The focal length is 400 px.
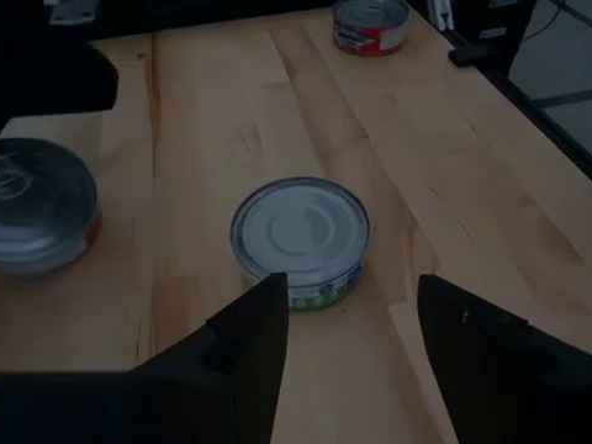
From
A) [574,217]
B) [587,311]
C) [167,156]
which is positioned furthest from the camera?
[167,156]

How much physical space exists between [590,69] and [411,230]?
2317 millimetres

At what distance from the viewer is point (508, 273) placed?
0.836ft

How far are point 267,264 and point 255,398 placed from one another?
161mm

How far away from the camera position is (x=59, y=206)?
0.863ft

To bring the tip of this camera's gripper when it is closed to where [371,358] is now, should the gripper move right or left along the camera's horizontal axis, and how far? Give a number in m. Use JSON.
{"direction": "right", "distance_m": 0.026}

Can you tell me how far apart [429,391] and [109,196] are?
271 mm

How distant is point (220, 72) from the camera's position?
0.437 meters

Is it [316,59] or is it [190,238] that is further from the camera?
[316,59]

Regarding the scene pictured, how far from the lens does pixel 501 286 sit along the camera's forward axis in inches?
9.80

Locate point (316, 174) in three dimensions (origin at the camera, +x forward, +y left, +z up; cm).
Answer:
(32.6, -1.7, 3.9)

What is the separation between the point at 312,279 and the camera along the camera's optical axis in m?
0.227

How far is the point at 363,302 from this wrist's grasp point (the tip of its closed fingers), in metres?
0.146

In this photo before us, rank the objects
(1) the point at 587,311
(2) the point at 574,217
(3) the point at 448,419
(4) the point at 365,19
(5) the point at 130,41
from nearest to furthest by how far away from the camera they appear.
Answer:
(3) the point at 448,419 < (1) the point at 587,311 < (2) the point at 574,217 < (4) the point at 365,19 < (5) the point at 130,41

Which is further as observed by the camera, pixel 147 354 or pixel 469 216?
pixel 469 216

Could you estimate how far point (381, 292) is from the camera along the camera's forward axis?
0.253 meters

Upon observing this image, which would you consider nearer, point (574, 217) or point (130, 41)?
point (574, 217)

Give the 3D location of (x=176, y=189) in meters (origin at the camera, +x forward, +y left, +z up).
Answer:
(0.325, 0.094, 0.026)

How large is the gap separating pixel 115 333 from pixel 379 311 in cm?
16.1

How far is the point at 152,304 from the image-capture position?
0.259 meters

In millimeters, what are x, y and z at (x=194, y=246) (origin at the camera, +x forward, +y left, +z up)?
(286, 71, -17)

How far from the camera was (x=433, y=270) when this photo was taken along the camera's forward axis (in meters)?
0.260

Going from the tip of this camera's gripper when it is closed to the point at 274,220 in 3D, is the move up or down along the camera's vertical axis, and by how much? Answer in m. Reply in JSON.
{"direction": "up", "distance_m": 0.021}

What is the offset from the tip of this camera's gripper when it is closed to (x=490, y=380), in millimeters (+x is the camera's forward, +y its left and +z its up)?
(-41, -17, -8)

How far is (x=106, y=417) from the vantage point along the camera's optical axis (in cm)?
3.7

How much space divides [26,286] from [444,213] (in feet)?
0.961

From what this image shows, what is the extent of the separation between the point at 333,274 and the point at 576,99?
2.112m
